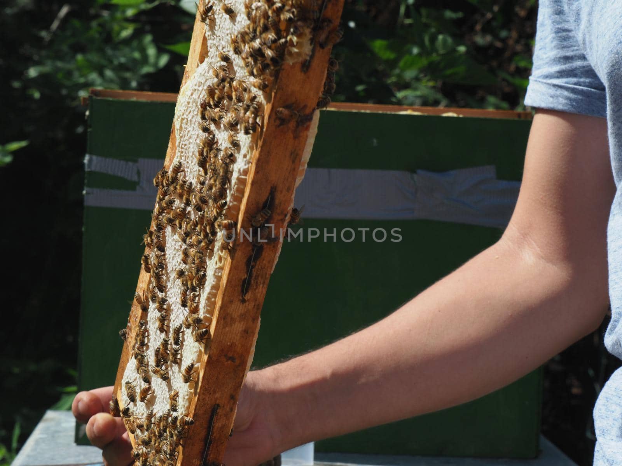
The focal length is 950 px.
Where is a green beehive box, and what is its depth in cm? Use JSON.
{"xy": [313, 267], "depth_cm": 102.0}
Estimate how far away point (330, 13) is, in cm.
62.3
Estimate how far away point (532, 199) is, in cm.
80.1
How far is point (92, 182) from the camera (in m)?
1.016
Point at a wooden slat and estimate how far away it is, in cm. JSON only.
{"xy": [332, 107], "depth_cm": 103.4}
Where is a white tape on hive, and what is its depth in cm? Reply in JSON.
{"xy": [352, 192], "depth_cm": 101.4}
